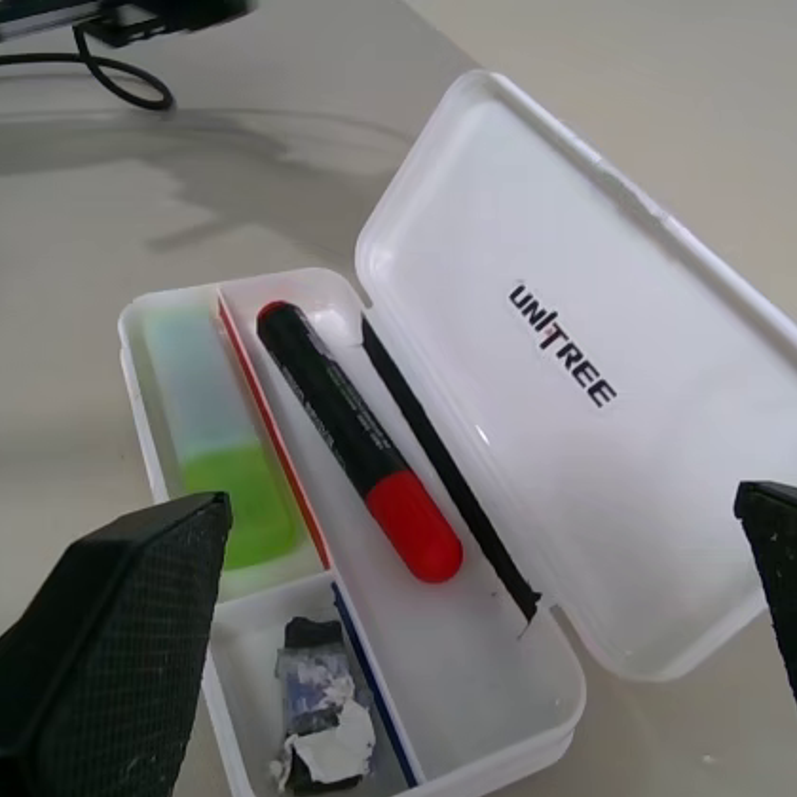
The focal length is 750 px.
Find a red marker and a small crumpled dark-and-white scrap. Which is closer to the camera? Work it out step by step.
Red marker: at (353, 433), depth ≈ 24.2 cm
Small crumpled dark-and-white scrap: at (310, 706), depth ≈ 17.8 cm
Compare the depths: 17.8 < 24.2
Answer: small crumpled dark-and-white scrap
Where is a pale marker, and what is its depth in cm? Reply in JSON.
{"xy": [219, 448], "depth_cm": 24.2}
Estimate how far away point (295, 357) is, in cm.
26.3
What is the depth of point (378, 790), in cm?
17.4
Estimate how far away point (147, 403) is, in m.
0.26
